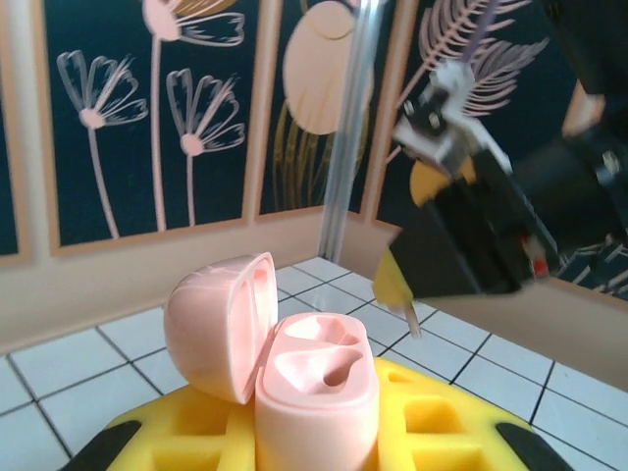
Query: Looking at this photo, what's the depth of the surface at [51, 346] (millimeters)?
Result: I'd say 483mm.
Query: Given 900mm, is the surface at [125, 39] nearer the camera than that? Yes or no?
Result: Yes
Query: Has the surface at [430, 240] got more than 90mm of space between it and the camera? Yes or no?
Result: Yes
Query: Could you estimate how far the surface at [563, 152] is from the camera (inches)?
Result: I'd estimate 8in.
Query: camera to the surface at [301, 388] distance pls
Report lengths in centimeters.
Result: Somewhere near 7cm.
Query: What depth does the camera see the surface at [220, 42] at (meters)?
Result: 0.59m, roughly.
